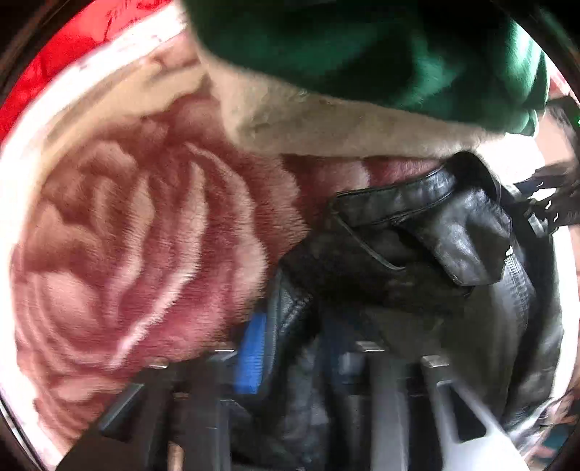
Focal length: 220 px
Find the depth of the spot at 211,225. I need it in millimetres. I'd say 128 millimetres.
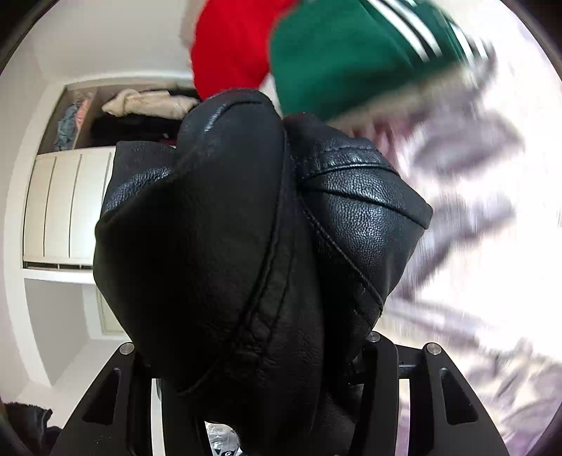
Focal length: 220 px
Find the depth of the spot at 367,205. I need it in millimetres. I'd say 74 millimetres.
